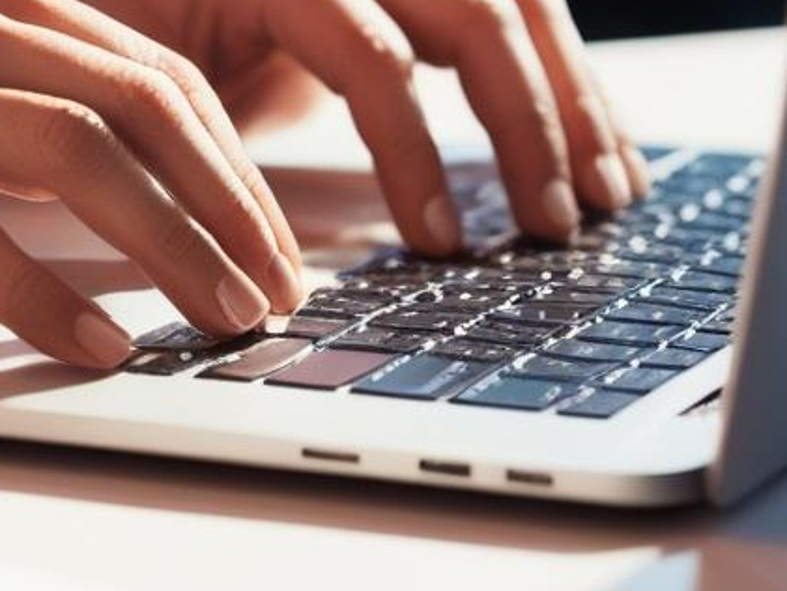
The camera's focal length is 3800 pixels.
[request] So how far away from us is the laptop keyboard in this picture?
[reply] About 83.2cm
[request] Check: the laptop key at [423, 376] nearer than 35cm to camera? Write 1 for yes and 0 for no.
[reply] 0
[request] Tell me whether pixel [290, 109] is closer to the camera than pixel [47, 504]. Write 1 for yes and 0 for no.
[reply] 0
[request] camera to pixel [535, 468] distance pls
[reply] About 71.5cm
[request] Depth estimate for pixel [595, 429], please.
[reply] About 73.1cm
